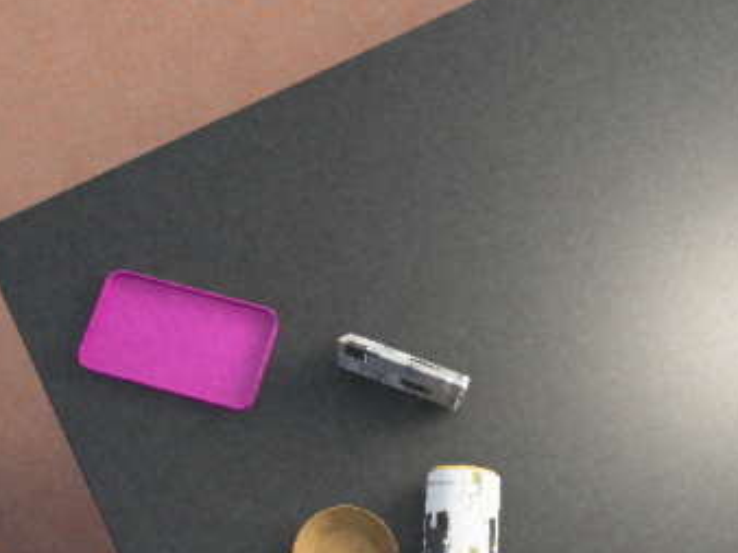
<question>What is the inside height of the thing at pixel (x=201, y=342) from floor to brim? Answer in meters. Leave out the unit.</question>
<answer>0.016</answer>
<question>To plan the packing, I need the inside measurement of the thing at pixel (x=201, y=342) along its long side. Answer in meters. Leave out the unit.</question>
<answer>0.199</answer>
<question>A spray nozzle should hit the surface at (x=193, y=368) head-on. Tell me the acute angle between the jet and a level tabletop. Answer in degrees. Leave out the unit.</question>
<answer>90</answer>
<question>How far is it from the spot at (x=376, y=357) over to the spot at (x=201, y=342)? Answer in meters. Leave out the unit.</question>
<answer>0.215</answer>
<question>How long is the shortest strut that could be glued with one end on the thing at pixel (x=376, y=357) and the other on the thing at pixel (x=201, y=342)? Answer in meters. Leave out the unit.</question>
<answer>0.077</answer>
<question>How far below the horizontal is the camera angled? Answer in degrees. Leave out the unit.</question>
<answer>68</answer>
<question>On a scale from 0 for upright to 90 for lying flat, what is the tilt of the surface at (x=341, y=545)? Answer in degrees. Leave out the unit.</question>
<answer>89</answer>
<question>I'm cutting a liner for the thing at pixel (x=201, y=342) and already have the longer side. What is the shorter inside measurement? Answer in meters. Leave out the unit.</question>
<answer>0.117</answer>
